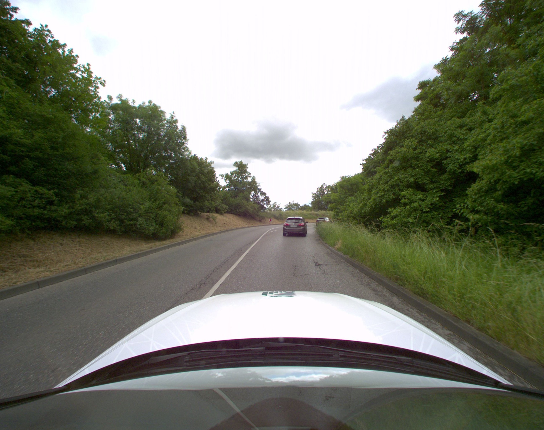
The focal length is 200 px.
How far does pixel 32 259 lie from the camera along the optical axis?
18.9 feet

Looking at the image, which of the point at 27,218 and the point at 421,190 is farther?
the point at 421,190

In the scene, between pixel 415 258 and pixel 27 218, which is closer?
pixel 415 258

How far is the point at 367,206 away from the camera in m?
9.83

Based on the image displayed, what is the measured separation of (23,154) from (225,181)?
3384 cm

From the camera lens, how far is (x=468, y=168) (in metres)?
4.67

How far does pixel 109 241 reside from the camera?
862cm

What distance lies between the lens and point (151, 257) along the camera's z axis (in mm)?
7433

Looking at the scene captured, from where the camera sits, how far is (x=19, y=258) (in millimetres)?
5598

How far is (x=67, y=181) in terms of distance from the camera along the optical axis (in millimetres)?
7033

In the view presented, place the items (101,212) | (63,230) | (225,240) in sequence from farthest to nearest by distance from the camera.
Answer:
(225,240) > (101,212) > (63,230)

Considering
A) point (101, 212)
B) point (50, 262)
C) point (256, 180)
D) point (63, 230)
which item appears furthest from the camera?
point (256, 180)

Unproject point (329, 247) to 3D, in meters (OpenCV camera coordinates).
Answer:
(2.45, 1.51, 9.26)

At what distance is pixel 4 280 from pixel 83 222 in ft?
15.7

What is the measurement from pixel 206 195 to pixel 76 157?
13381mm

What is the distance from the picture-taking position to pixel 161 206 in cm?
1244

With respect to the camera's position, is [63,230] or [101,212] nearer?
[63,230]

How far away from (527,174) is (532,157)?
331 millimetres

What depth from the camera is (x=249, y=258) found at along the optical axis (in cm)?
730

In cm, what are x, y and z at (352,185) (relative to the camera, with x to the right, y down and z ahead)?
(619, -224, 1650)

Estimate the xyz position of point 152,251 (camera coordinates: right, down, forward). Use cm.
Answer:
(-493, 148, 815)

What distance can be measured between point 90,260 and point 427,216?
1114 centimetres

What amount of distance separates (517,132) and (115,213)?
44.2 feet
